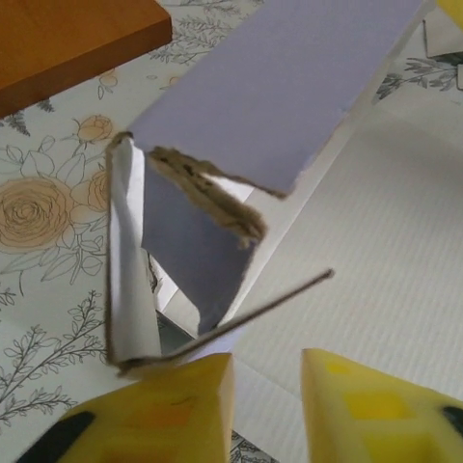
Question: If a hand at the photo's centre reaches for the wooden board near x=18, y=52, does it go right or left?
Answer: Left.

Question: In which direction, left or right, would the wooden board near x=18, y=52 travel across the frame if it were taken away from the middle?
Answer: Left.

